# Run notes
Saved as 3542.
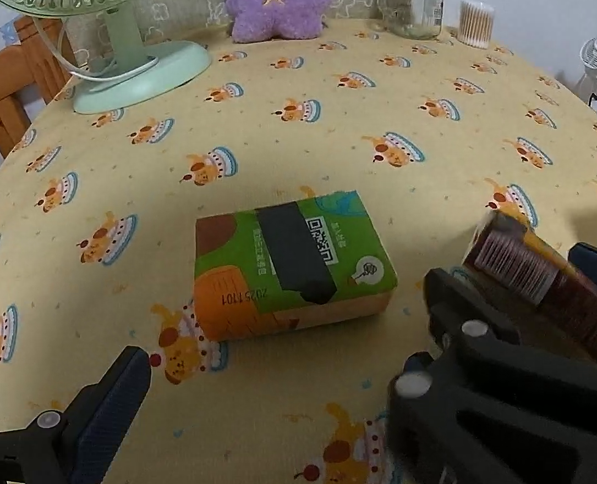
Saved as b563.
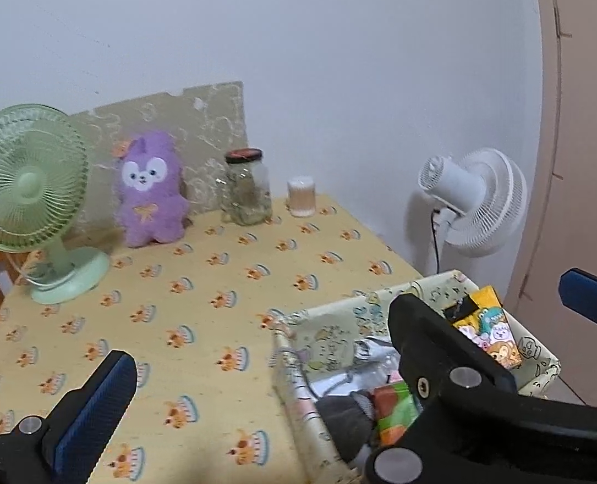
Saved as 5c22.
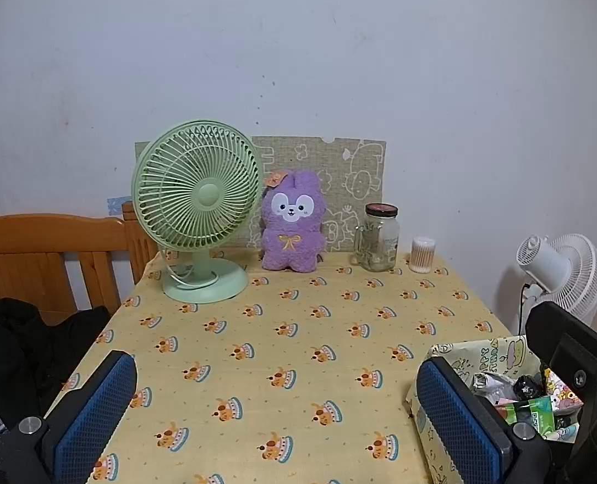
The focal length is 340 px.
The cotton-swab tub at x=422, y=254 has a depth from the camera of 29.1 inches.
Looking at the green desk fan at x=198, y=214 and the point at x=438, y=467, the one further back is the green desk fan at x=198, y=214.
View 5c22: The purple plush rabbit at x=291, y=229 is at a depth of 28.3 inches.
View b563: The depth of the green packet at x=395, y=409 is 8.7 inches.
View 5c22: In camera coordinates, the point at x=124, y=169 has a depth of 29.3 inches.
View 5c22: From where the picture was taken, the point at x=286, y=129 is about 29.5 inches away.
